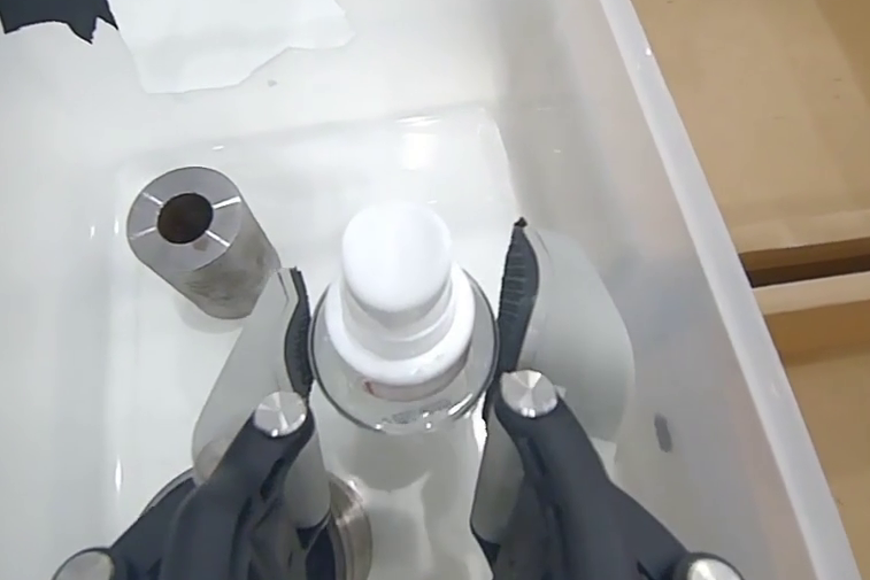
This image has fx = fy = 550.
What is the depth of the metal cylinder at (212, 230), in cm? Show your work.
Actual span ≈ 3.5 cm
Endpoints: (169, 284), (241, 196)
Span in pixels = sqrt((241 - 169)^2 + (284 - 196)^2) = 114 px
Distance from the camera = focal length * actual span / span in pixels = 550 * 3.5 / 114 = 16.9 cm
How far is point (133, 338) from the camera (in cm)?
21.0
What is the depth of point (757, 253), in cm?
14.5
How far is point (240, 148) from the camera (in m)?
0.238
